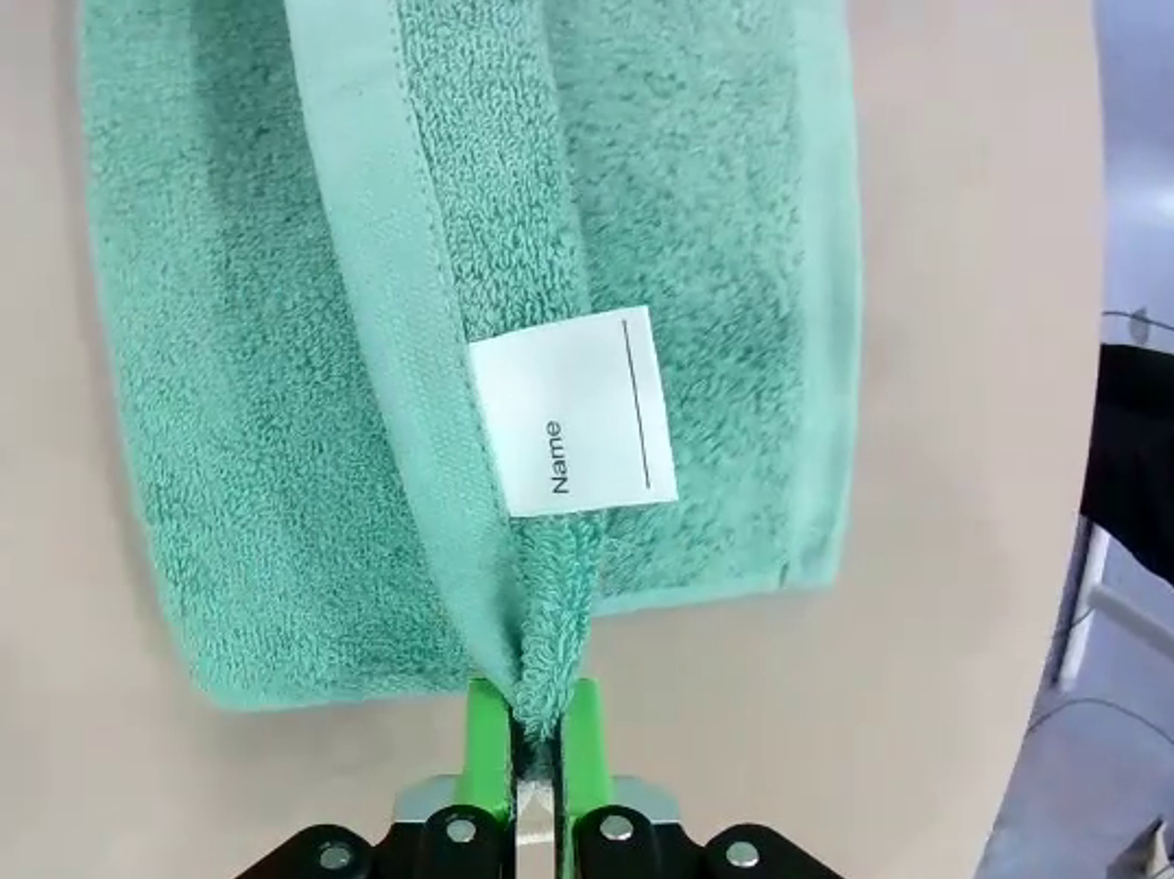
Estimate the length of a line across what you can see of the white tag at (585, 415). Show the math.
Physical span ≈ 2.9 cm
Endpoints: (487, 434), (663, 401)
Apparent span = sqrt((663 - 487)^2 + (434 - 401)^2) = 179 px
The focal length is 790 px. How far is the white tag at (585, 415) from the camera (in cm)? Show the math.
Depth = focal length * physical span / apparent span = 790 * 2.9 / 179 = 12.8 cm
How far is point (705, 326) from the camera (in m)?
0.185
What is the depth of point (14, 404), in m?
0.161
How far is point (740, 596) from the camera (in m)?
0.215
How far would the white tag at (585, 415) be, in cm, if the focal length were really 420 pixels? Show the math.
Depth = focal length * physical span / apparent span = 420 * 2.9 / 179 = 6.8 cm
